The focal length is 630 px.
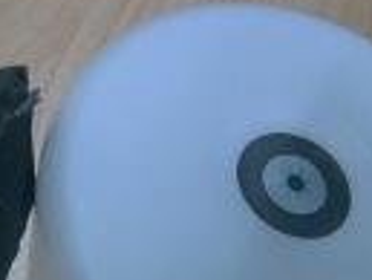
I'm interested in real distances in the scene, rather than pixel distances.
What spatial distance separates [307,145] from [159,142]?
23 millimetres

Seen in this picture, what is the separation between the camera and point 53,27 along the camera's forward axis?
0.265 metres

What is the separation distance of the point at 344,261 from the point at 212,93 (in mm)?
32

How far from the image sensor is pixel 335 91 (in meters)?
0.108

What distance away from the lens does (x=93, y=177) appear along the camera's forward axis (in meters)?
0.088

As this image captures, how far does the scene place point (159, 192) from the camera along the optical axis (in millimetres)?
89

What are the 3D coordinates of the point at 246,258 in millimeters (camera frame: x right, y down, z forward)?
(8, 15, 86)

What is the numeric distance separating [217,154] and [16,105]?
0.100 feet

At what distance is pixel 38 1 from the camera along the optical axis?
0.272 m

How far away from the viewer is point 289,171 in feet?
0.310

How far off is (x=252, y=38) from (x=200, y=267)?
1.86 inches

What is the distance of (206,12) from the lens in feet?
0.387

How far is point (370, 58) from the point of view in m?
0.117

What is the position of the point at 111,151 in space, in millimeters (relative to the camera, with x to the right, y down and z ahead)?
(-11, 1, 91)

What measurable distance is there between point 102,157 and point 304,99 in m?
0.036

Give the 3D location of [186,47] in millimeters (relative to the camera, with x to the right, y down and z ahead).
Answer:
(0, -16, 108)

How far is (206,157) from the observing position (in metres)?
0.093
